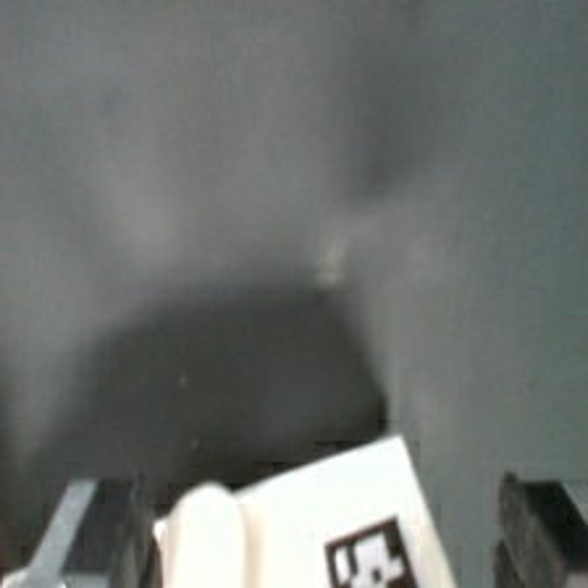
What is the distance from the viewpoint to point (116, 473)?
0.373 ft

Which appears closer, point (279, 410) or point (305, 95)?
point (305, 95)

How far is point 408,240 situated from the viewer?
11.2cm

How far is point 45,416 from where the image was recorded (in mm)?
105

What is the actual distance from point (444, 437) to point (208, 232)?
0.277 ft

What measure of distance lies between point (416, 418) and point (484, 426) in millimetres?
25

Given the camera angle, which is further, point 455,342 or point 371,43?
point 455,342

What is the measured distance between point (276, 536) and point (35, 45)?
0.083 metres

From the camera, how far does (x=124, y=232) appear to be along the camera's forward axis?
9.6cm

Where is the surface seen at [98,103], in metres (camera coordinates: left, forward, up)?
(0.042, 0.088, 0.022)

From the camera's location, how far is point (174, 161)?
94 mm

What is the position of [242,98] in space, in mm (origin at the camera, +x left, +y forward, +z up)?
(12, 93, 24)

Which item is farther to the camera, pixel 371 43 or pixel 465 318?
pixel 465 318

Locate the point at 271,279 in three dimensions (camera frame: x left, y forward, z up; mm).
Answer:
(7, 107, 1)

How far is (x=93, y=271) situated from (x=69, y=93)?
2.3cm

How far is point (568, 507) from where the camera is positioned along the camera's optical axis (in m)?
0.076

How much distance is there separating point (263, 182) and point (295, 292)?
0.064 ft

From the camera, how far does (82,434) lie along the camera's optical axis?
10.8 centimetres

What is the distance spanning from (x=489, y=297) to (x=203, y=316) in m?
0.082

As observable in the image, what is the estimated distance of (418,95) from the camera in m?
0.101

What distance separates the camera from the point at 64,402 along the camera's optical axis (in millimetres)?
105
